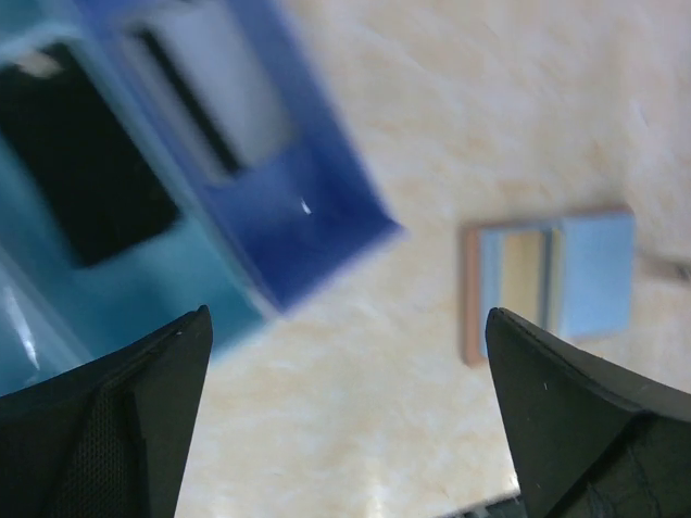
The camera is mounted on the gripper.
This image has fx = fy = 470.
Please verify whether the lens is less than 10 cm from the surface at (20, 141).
nope
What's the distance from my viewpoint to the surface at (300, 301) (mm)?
It's roughly 224 mm from the lens.
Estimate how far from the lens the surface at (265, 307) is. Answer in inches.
Roughly 8.5 in.
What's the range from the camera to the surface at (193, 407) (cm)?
13.1 cm, roughly.
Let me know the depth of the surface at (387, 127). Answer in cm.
Around 29.7 cm.
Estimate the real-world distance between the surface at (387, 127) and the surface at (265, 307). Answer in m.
Close to 0.147 m.
